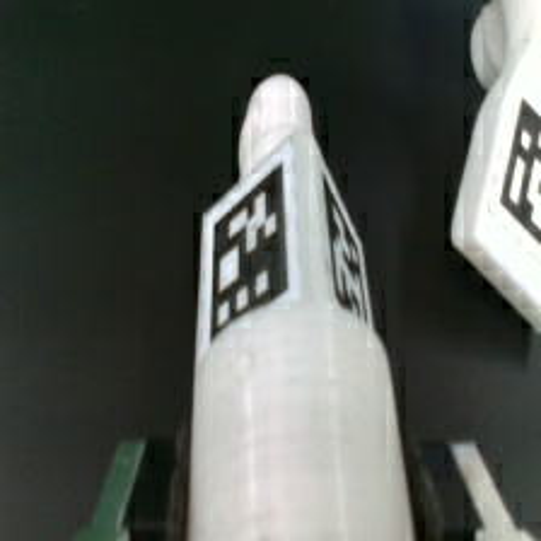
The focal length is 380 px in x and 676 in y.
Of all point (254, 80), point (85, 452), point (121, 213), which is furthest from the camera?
point (254, 80)

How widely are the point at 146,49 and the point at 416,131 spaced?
0.117m

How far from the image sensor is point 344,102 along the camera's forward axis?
155 millimetres

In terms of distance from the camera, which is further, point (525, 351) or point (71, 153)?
point (71, 153)

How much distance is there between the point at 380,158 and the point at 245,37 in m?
0.070

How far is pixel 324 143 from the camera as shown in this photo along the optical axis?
5.78 inches

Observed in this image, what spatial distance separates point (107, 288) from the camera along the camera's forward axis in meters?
0.124

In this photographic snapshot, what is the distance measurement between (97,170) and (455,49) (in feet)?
0.491

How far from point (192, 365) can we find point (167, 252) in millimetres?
27

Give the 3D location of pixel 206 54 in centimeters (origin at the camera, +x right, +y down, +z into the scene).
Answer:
(-3.0, -5.3, 16.8)

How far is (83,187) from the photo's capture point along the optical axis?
5.54 inches

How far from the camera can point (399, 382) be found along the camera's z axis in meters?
0.111

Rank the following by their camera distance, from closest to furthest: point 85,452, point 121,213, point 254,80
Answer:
1. point 85,452
2. point 121,213
3. point 254,80

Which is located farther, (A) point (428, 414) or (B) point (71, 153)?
(B) point (71, 153)

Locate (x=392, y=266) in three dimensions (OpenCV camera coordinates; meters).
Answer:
(0.039, 0.000, 0.126)

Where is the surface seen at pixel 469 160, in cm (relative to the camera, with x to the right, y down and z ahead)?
(6.0, -1.8, 11.8)

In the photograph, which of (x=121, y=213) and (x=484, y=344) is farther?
(x=121, y=213)

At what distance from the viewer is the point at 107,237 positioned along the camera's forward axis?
0.433ft

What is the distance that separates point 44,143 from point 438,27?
0.168 metres

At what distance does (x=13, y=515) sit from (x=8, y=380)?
2.5 centimetres

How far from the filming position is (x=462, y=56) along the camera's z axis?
16.4cm

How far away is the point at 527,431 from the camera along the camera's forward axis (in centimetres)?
10.5

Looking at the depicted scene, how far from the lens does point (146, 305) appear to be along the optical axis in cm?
12.2
